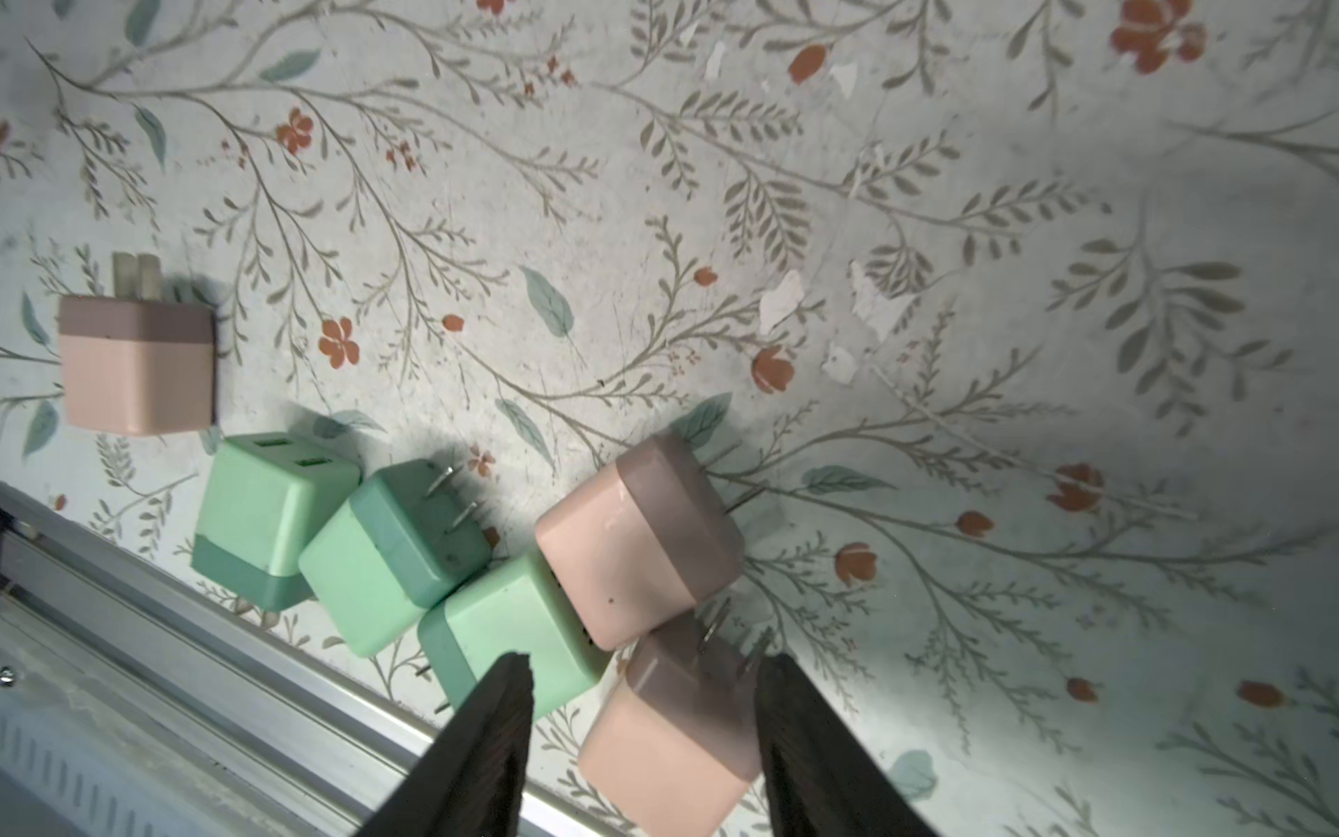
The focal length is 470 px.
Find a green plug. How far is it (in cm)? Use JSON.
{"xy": [517, 638], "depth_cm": 13.1}
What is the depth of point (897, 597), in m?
0.132
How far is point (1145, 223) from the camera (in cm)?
11.4
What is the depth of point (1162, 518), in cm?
11.7
